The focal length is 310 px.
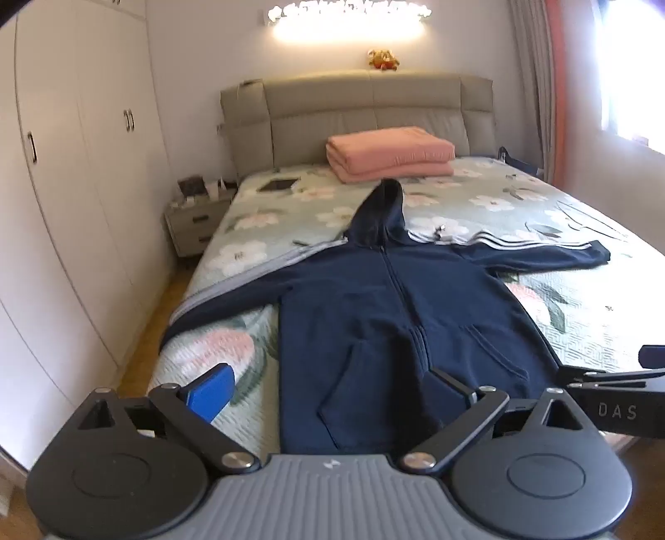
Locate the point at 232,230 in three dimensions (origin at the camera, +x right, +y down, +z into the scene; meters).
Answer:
(-0.375, -0.216, 1.100)

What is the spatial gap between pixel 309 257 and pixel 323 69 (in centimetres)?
169.5

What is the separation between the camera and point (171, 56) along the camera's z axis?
144.7 cm

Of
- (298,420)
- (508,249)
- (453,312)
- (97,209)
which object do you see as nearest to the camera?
(298,420)

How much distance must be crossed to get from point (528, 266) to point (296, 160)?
61.51 inches

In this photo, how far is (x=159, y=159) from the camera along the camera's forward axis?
1.715 meters

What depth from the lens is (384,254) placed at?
742mm

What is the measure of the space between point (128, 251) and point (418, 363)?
1525 mm

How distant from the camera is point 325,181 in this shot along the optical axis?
4.989ft

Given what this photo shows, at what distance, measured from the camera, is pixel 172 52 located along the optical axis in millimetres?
1429

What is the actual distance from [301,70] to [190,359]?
6.519ft

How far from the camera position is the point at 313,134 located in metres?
1.771

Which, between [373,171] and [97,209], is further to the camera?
[373,171]

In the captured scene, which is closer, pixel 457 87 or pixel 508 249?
pixel 508 249

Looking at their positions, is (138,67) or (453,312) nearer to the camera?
(453,312)

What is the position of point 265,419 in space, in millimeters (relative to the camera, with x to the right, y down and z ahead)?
(-94, 185, 398)

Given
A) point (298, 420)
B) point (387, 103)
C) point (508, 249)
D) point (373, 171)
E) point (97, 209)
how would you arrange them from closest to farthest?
point (298, 420) < point (508, 249) < point (97, 209) < point (373, 171) < point (387, 103)

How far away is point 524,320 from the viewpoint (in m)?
0.480

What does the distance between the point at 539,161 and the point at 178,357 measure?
8.639 feet

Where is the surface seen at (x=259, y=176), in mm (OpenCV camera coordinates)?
(-439, -673, 1743)

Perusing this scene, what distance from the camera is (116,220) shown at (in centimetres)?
123.8

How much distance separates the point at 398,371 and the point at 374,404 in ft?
0.212

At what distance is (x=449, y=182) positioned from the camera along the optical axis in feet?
4.493
